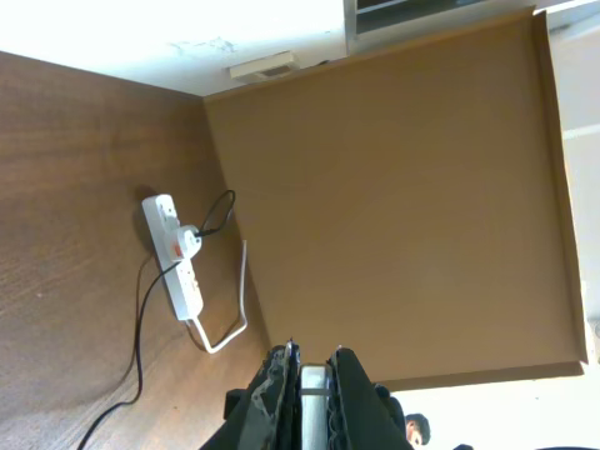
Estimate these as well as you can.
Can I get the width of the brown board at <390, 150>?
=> Approximately 77.1cm
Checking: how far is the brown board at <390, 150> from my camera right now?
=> Approximately 95.8cm
